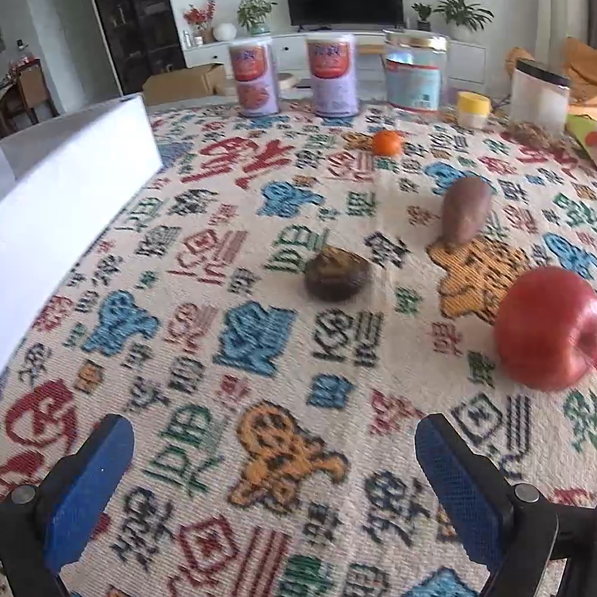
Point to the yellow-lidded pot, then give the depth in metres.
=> (x=472, y=109), 0.359 metres
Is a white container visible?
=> Yes.
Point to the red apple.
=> (x=548, y=327)
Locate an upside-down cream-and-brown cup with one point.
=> I don't see any upside-down cream-and-brown cup in this image.
